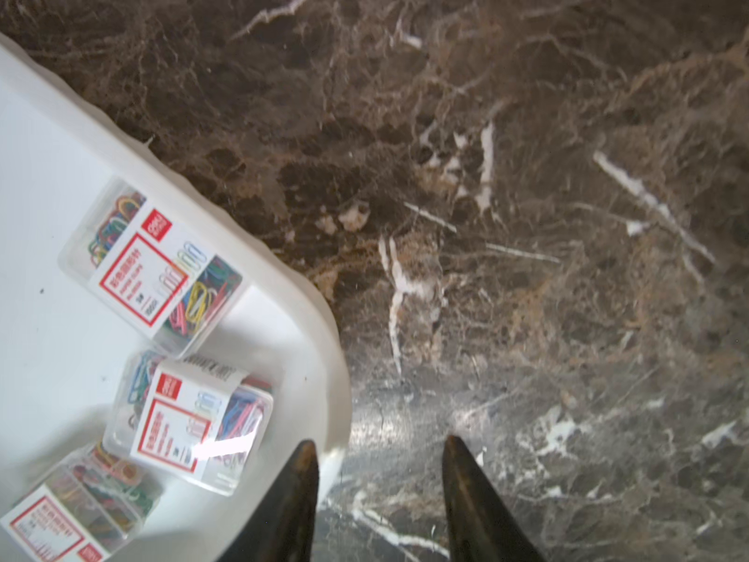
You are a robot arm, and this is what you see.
Question: To look directly at the label at [40, 523], should a person sharing the camera's viewpoint turn right or left?
Answer: left

Question: Tapping the large shallow white plastic tray at [30, 151] on its left edge sends it which way, away from the centre or toward the centre of the image?
Answer: toward the centre

